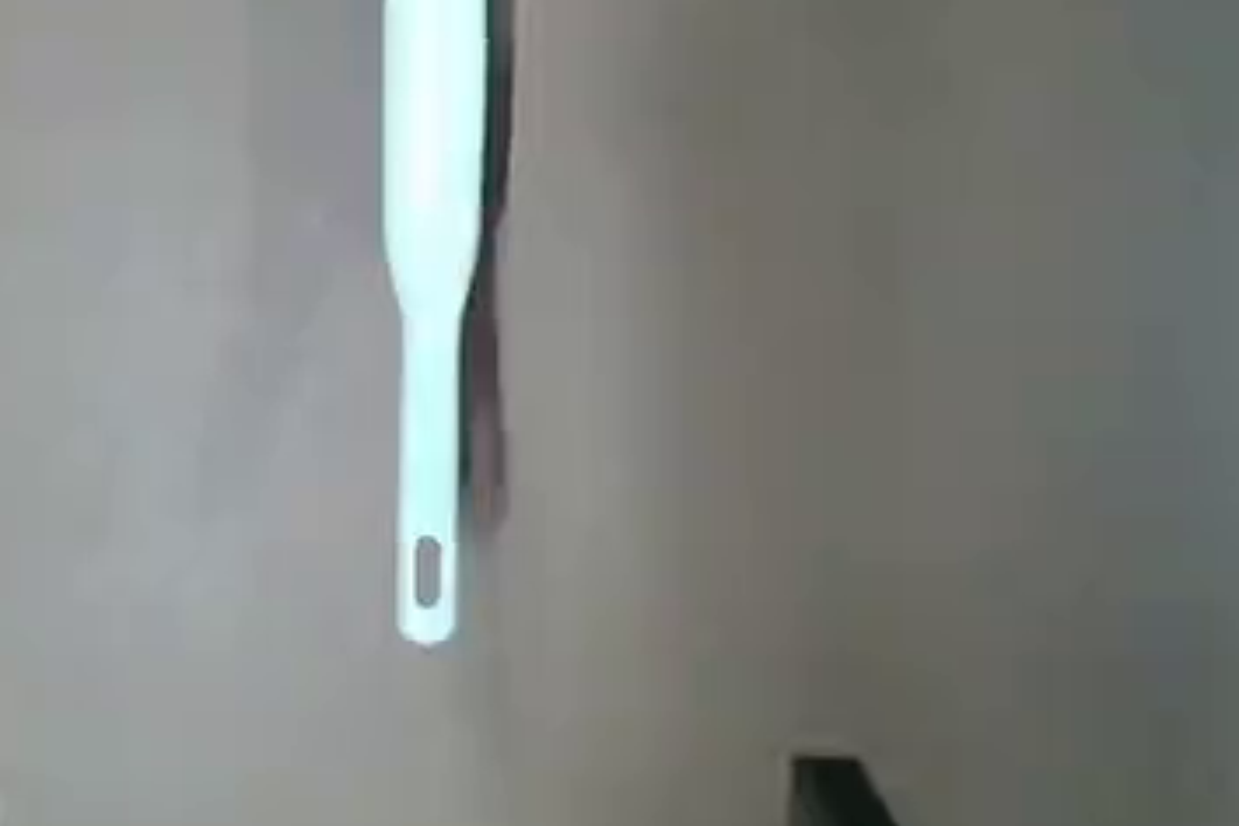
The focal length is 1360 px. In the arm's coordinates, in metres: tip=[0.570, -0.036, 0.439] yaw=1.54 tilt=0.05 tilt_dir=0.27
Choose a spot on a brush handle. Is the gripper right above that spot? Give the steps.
Brush handle: pixel (432, 456)
Where the gripper would land: (451, 290)
Offset right in the picture: about -0.008 m
Offset up in the picture: about -0.064 m
Picture right, in the arm's axes = (cos(yaw), sin(yaw)) = (cos(1.54), sin(1.54)) = (0.031, 1.000)
Picture up, in the arm's axes = (-sin(yaw), cos(yaw)) = (-1.000, 0.031)
Move = offset right * picture right + offset up * picture up = -0.008 * (0.031, 1.000) + (-0.064) * (-1.000, 0.031) = (0.064, -0.010) m
Goal = tip + move = (0.570, -0.036) + (0.064, -0.010) = (0.634, -0.046) m
Distance to move = sqrt(0.064^2 + (-0.010)^2) = 0.065 m
Lined up (within 0.02 m)? 0.065 >= 0.02, so no
